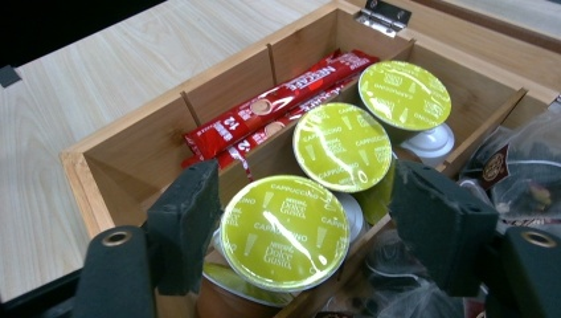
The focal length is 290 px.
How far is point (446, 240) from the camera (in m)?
0.069
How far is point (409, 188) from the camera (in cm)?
8.5
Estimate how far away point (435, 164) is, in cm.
17.8
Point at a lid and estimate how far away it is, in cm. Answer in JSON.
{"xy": [285, 223], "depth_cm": 11.7}
